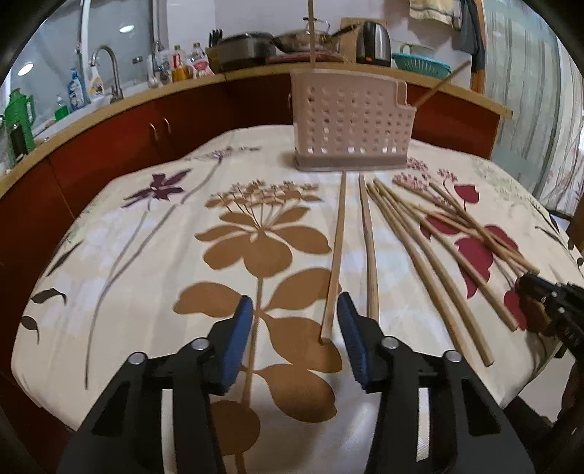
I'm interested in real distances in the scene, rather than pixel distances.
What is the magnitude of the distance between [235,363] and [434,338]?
13.4 centimetres

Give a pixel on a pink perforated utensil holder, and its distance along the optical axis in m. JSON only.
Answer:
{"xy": [350, 123], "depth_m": 0.260}

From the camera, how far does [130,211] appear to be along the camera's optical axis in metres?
0.26

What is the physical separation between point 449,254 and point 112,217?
1.444 feet

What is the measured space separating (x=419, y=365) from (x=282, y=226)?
0.18 meters

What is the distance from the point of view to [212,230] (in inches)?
8.66

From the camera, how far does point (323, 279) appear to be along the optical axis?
0.562 feet

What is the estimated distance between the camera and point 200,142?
0.79m

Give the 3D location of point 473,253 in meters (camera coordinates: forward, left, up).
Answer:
(0.180, -0.190, -0.009)

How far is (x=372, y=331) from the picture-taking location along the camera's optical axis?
3.33 inches

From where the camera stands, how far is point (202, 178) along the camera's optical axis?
31.5 cm

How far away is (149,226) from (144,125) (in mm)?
573

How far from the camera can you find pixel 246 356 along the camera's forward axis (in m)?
0.13

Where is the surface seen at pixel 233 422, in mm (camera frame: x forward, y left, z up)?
(95, 35, -103)

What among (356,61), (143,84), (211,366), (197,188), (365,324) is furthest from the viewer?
(143,84)

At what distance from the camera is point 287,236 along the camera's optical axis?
20.9 centimetres

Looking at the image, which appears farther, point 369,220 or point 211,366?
point 369,220

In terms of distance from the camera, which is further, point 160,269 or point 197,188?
point 197,188
